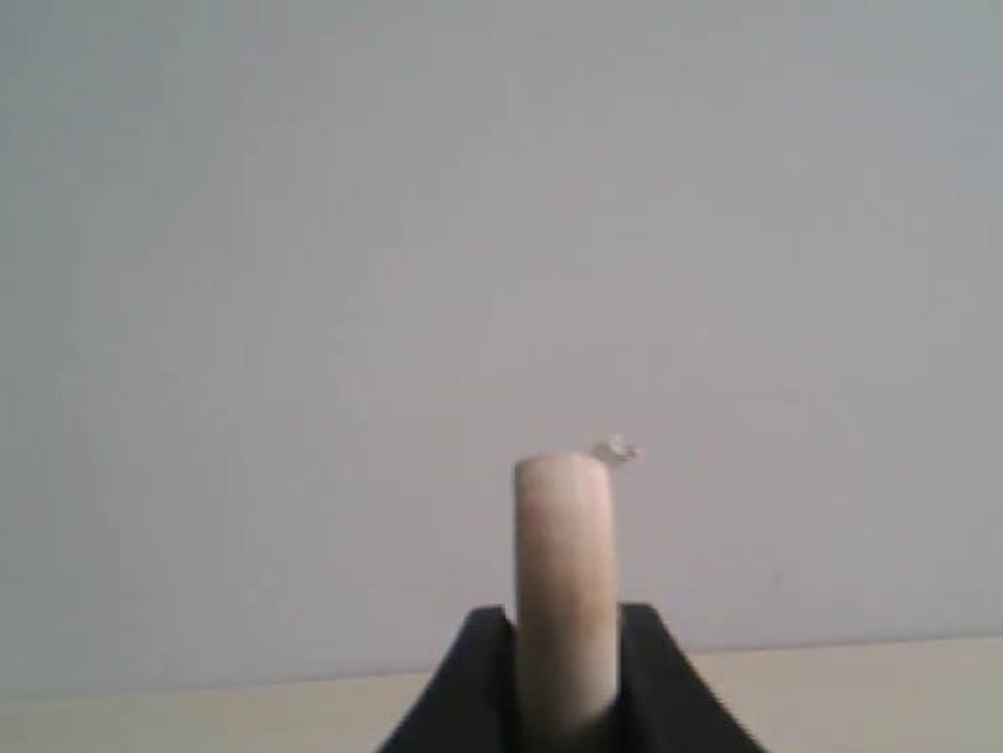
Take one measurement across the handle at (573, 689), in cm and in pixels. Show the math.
Actual size ≈ 1.0 cm
Edge pixels: (518, 690), (618, 689)
Apparent size = √((618 - 518)² + (690 - 689)²) = 100 px
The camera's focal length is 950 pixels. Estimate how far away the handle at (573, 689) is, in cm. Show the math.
Distance from the camera = focal length · actual size / apparent size = 950 · 1.0 / 100 = 9.5 cm
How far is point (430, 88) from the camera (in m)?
0.429
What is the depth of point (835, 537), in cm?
51.3
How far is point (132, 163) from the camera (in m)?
0.440
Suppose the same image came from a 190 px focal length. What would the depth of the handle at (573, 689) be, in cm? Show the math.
Distance from the camera = focal length · actual size / apparent size = 190 · 1.0 / 100 = 1.9 cm
